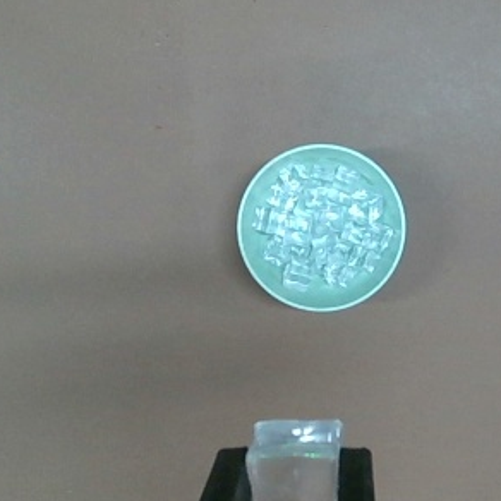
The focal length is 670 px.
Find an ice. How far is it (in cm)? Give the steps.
Location: (292, 458)
Opposite edges: (251, 483), (337, 483)
Size in pixels = 337 - 251 = 86 px
True size ≈ 1.9 cm
Depth = focal length × true size / size in pixels = 670 × 1.9 / 86 = 14.8 cm
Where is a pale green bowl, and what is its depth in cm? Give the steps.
Location: (323, 299)
Opposite edges: (262, 286), (380, 168)
Size in pixels = √((380 - 262)² + (286 - 168)²) = 167 px
True size ≈ 13.6 cm
Depth = focal length × true size / size in pixels = 670 × 13.6 / 167 = 54.6 cm
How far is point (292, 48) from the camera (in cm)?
56.5
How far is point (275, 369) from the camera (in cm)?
60.1
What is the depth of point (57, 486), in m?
0.62
